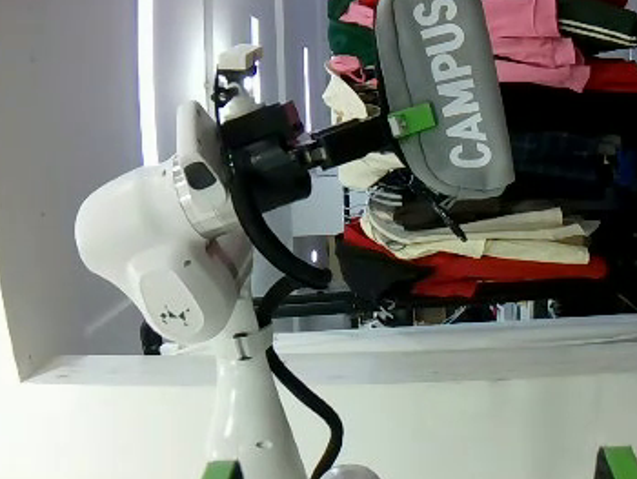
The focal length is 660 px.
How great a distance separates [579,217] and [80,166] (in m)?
1.869

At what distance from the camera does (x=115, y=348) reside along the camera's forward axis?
2732 millimetres

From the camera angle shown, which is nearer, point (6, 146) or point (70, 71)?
point (6, 146)

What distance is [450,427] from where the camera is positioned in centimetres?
181.6

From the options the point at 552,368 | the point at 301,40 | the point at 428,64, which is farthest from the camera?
the point at 301,40

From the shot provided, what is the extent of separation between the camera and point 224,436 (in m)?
0.644

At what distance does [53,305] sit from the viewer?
2281 mm

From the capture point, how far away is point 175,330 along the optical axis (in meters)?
0.614

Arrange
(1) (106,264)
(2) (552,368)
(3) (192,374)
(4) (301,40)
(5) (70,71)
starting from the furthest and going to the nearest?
(4) (301,40)
(5) (70,71)
(3) (192,374)
(2) (552,368)
(1) (106,264)

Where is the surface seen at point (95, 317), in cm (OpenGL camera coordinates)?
(-91.3, -30.5, -257.9)

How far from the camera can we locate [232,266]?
25.11 inches

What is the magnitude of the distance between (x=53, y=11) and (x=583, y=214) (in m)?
2.036

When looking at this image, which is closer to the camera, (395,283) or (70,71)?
(395,283)

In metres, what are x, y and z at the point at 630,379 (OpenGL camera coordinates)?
(0.909, -0.409, -1.755)

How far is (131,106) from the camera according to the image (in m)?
3.032

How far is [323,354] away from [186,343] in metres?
1.500

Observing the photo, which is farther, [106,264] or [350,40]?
[350,40]

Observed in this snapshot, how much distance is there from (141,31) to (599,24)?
7.465 feet

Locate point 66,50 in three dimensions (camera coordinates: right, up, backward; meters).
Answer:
(-1.005, 0.742, -2.411)

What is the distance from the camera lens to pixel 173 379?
1.947 meters

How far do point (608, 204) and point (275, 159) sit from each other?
64.43 inches

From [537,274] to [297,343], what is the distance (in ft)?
2.741

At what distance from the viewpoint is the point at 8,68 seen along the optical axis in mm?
2023
